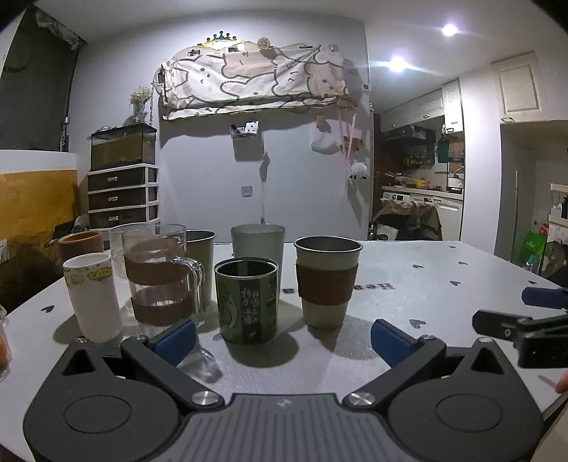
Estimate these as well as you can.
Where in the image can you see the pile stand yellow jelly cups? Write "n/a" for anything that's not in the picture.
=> n/a
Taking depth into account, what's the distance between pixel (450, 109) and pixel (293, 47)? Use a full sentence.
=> Measured point to point, pixel (450, 109) and pixel (293, 47) are 1.593 metres apart.
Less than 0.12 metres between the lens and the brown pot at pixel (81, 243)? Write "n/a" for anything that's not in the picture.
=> no
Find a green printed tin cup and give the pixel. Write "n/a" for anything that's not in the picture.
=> (247, 300)
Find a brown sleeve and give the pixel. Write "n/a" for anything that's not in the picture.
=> (327, 280)
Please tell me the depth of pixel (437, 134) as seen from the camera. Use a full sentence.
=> From where the picture was taken, pixel (437, 134) is about 2.540 metres away.
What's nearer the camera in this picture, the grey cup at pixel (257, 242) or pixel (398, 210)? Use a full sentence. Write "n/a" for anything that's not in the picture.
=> Measured from the camera, the closer of the grey cup at pixel (257, 242) and pixel (398, 210) is the grey cup at pixel (257, 242).
